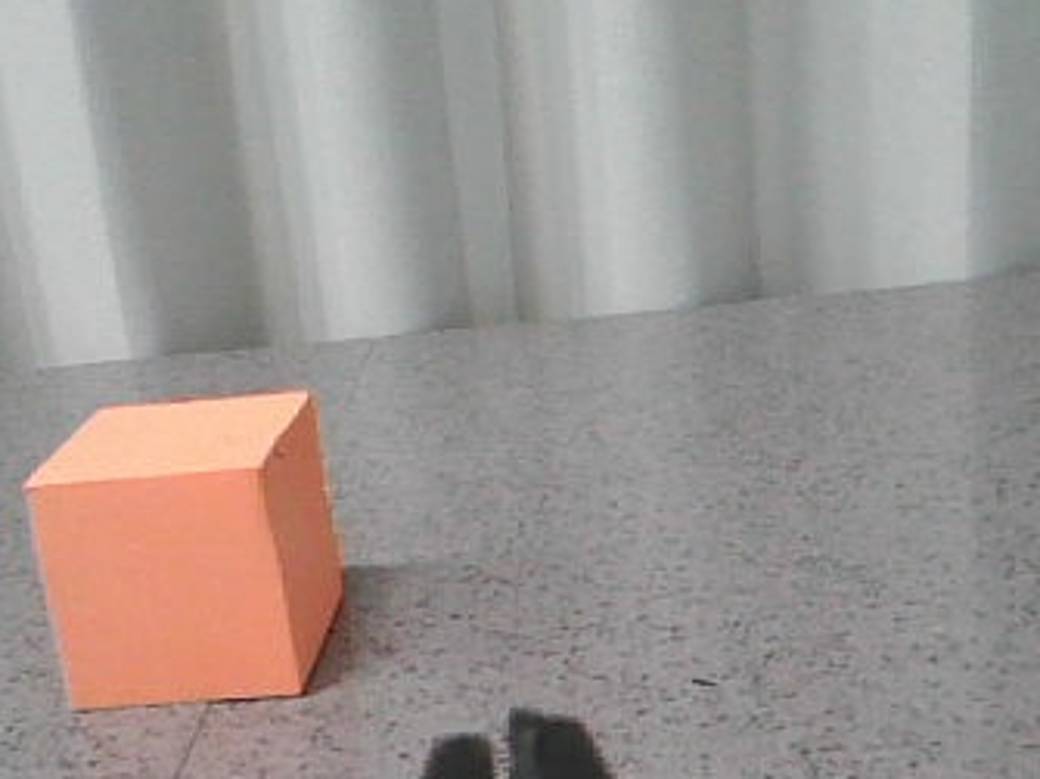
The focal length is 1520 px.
Q1. Tell me the width of the orange cube in the real world. Use cm.
A1. 8.1 cm

